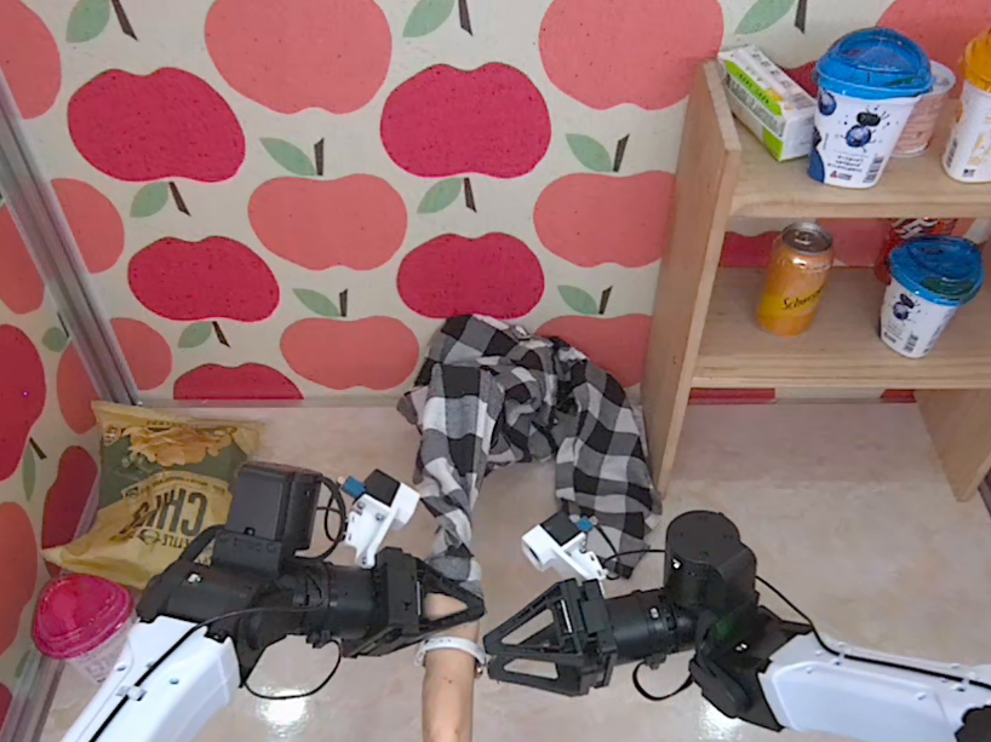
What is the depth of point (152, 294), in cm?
113.9
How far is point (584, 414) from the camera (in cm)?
113.9
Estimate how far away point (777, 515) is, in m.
1.118
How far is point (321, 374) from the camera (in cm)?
123.9
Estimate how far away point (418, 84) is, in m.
0.936
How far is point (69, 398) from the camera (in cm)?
111.4
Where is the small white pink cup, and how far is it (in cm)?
(915, 133), 83.4 cm
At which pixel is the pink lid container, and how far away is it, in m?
(73, 613), 0.907 m
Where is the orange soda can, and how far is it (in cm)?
(792, 283), 94.2 cm
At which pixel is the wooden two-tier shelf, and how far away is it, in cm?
(911, 280), 91.8 cm
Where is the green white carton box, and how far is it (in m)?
(771, 104), 0.834 m
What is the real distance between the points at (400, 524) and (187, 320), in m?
0.592
